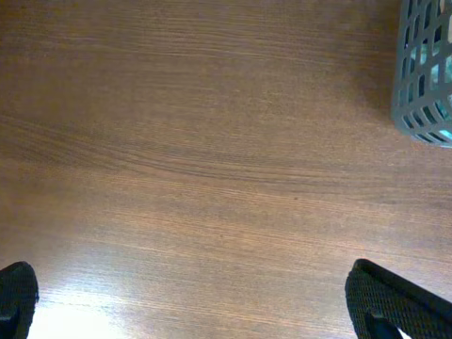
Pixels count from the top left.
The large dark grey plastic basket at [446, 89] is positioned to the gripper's right.
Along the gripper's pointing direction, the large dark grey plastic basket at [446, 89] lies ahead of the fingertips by 18 cm.
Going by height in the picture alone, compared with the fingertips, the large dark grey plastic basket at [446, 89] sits higher.
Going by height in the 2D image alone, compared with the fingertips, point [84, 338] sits lower.
